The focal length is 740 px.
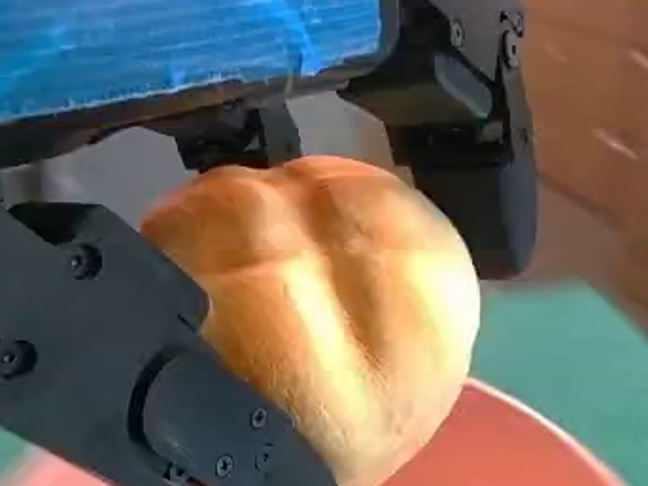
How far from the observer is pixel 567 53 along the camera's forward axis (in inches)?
86.05

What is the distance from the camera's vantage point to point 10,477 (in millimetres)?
352

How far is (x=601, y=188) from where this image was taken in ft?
6.940

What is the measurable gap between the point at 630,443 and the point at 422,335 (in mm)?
313

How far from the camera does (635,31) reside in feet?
6.360

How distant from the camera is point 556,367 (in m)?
0.441

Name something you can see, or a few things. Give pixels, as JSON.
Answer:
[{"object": "bread roll", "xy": [327, 303]}]

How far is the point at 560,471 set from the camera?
0.253m

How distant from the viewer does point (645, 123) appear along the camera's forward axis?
194.8 cm

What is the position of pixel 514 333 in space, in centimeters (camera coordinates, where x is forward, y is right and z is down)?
(47.3, 12.3, 5.8)

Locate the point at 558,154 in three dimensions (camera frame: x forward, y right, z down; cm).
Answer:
(227.0, 73.5, -27.9)

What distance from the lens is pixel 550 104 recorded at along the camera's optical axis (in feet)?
7.485
